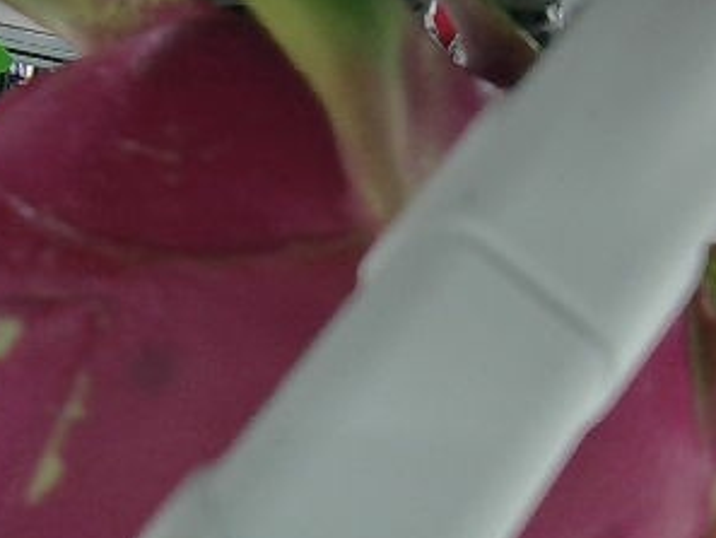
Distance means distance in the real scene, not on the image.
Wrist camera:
Point (131, 411) and point (678, 170) sit about 59 millimetres from each other.
Along the camera's viewing axis, point (697, 88) is 68 millimetres out.
The estimated depth of point (85, 322) from the camera is 107 millimetres.
The estimated distance from point (697, 88) to point (526, 119) is 11 millimetres.
The camera depth at point (678, 170) is 68 millimetres.
In camera coordinates, point (526, 119) has a depth of 69 millimetres.
